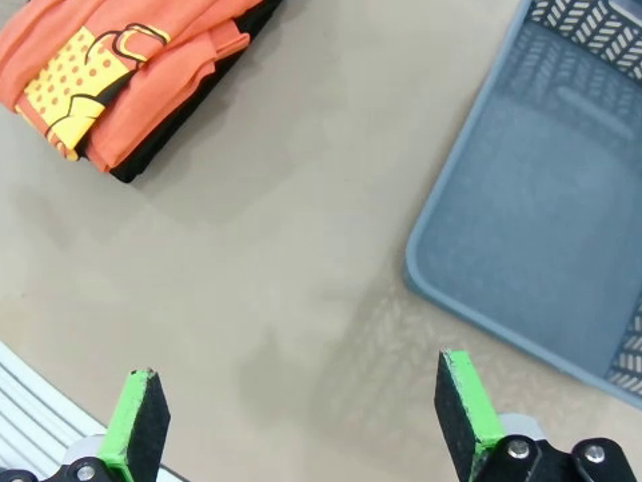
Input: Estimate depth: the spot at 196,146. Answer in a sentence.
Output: The estimated depth of the spot at 196,146 from the camera is 39.8 cm.
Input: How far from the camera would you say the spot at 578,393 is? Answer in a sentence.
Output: From where the picture was taken, the spot at 578,393 is about 35.2 cm away.
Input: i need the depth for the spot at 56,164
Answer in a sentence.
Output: In camera coordinates, the spot at 56,164 has a depth of 40.3 cm.
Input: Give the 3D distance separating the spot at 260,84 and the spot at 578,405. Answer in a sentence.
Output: Between the spot at 260,84 and the spot at 578,405, the distance is 38.4 cm.
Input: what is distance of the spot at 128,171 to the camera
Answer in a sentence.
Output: The spot at 128,171 lies at roughly 36.1 cm from the camera.
